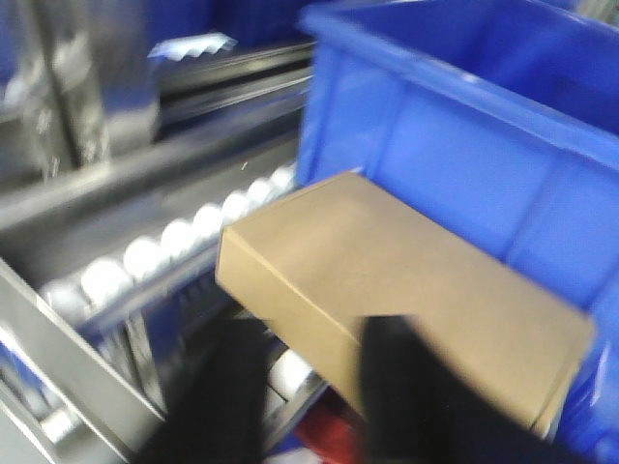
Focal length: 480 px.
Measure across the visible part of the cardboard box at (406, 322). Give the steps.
True size ~ 23.0 cm
Edge pixels: (241, 220), (555, 414)
Apparent size = sqrt((555 - 241)**2 + (414 - 220)**2) = 369 px
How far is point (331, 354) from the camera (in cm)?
29.7
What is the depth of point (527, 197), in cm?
34.9
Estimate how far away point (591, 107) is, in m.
0.654
